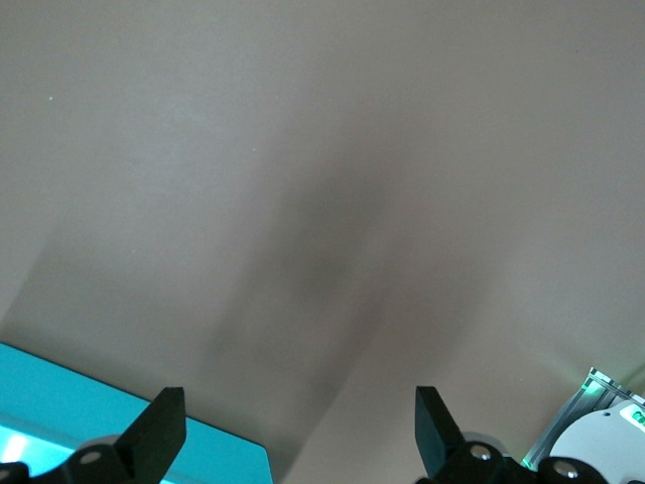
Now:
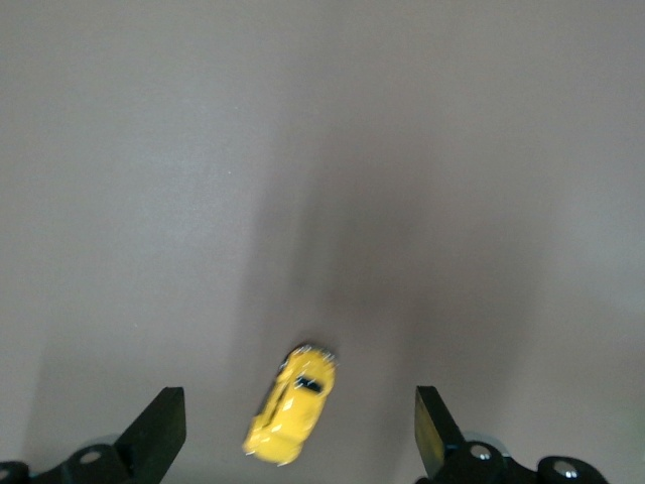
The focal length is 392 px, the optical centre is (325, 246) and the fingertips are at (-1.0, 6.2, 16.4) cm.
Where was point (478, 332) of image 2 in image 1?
[416, 336]
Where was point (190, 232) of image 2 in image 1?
[204, 188]
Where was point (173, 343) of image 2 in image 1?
[162, 275]
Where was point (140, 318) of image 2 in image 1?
[139, 246]
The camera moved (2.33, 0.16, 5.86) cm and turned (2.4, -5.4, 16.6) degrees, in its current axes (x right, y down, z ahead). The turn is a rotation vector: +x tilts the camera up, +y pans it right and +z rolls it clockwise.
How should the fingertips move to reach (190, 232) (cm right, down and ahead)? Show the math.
Match in image 1: (204, 188)
Lens distortion: small
With the camera's turn undone = (204, 188) rotated by (-2.4, 5.4, -16.6) degrees = (235, 236)
Disparity in x = 235 - 190 = 45 px
Pixels from centre = 235 - 325 = -90 px
Depth = (focal length * move right - pixels from centre * move ahead) / disparity = (392 * 2.33 - (-90) * 5.86) / 45 = (913.36 - (-527.4)) / 45 = 1440.76 / 45 = 32.0 cm
Right of the camera = (x - centre x) * depth / focal length = (190 - 325) * 32.0 / 392 = -11.0 cm
Down from the camera = (y - centre y) * depth / focal length = (232 - 246) * 32.0 / 392 = -1.1 cm
From the fingertips = (right, down, depth) - fingertips = (-11.0, -1.1, 32.0) - (-1.0, 6.2, 16.4) = (-10.0, -7.3, 15.6) cm
If I closed now, would that point be between the fingertips? no
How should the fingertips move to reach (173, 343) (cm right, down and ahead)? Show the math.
Match in image 1: (162, 275)
Lens distortion: small
With the camera's turn undone = (162, 275) rotated by (-2.4, 5.4, -16.6) degrees = (219, 329)
Disparity in x = 219 - 173 = 46 px
Pixels from centre = 219 - 325 = -106 px
Depth = (focal length * move right - pixels from centre * move ahead) / disparity = (392 * 2.33 - (-106) * 5.86) / 46 = (913.36 - (-621.16)) / 46 = 1534.52 / 46 = 33.4 cm
Right of the camera = (x - centre x) * depth / focal length = (173 - 325) * 33.4 / 392 = -13.0 cm
Down from the camera = (y - centre y) * depth / focal length = (343 - 246) * 33.4 / 392 = 8.3 cm
From the fingertips = (right, down, depth) - fingertips = (-13.0, 8.3, 33.4) - (-1.0, 6.2, 16.4) = (-12.0, 2.1, 17.0) cm
If I closed now, would that point be between the fingertips? no
